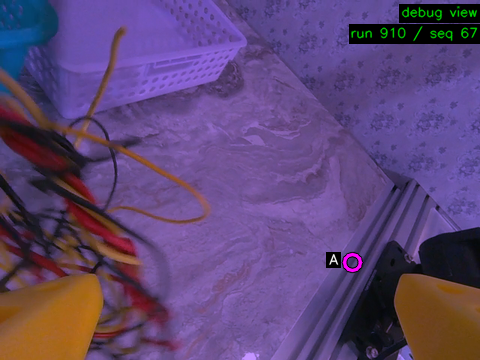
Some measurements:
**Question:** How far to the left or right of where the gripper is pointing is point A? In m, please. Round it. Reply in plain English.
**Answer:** Best guess: 0.15m to the right.

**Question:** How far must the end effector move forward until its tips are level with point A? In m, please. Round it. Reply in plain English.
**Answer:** 0.25m along the approach axis.

